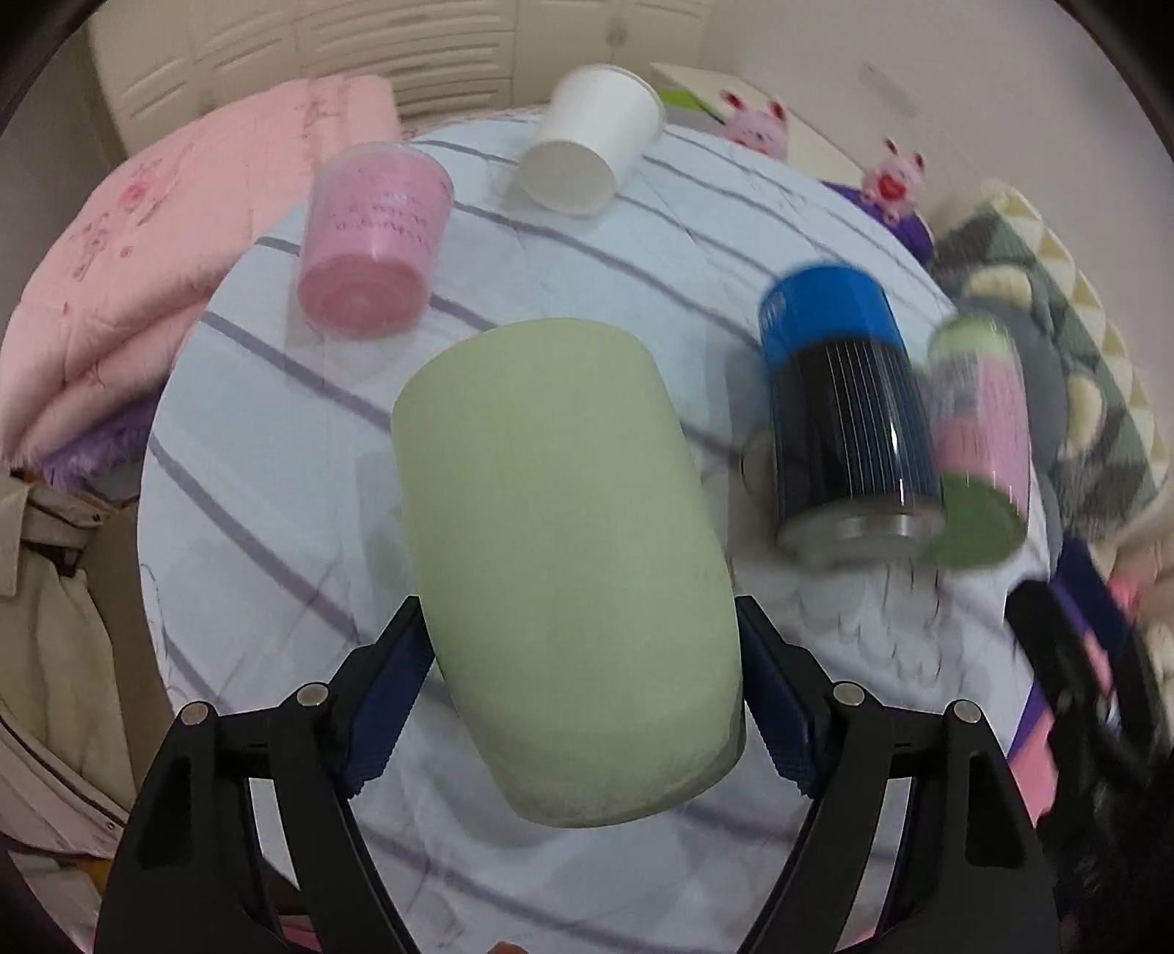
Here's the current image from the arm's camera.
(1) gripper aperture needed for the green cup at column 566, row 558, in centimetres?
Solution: ~6.7 cm
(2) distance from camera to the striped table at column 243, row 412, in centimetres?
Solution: ~15.1 cm
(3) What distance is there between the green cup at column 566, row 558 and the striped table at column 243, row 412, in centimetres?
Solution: ~16.2 cm
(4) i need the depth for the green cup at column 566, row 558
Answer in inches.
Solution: ~3.2 in
